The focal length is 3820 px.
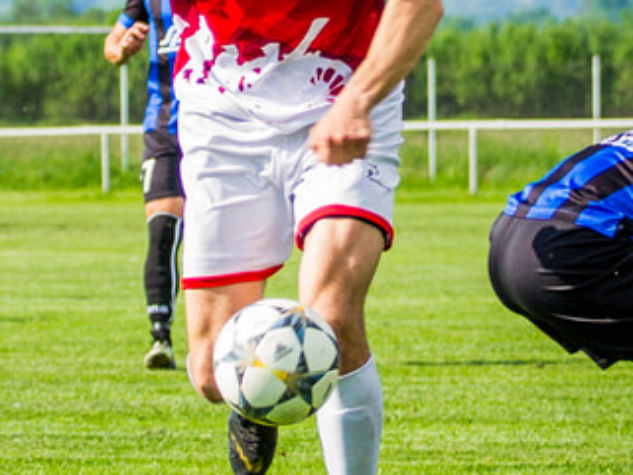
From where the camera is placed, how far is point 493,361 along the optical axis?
18.7m

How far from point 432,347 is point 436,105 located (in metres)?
49.3

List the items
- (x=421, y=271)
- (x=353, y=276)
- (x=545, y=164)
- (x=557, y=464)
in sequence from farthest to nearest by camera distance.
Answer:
(x=545, y=164) > (x=421, y=271) > (x=557, y=464) > (x=353, y=276)

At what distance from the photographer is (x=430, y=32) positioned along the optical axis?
31.6ft

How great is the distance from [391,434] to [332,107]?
180 inches

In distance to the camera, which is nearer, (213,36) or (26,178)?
(213,36)

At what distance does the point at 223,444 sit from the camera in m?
13.6

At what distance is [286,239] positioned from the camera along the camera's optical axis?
10644 millimetres

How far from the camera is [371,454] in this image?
9.74 meters

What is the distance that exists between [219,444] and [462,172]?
46807 mm

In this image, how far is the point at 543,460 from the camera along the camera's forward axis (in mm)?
12973

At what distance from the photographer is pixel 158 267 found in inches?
739

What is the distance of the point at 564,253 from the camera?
942cm

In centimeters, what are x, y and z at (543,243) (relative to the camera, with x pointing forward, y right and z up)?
(950, 56, -1)

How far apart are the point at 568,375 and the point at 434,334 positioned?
3663mm

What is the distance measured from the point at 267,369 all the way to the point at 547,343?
11400 millimetres

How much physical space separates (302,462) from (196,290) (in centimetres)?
263

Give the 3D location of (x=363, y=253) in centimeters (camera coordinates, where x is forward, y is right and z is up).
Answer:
(965, 12, -4)

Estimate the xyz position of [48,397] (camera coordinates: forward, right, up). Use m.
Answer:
(16.22, -1.13, -0.67)

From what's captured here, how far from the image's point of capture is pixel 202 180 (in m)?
10.5

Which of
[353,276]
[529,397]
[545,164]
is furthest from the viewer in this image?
[545,164]

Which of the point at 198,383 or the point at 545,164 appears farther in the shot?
the point at 545,164

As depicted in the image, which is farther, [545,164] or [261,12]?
[545,164]
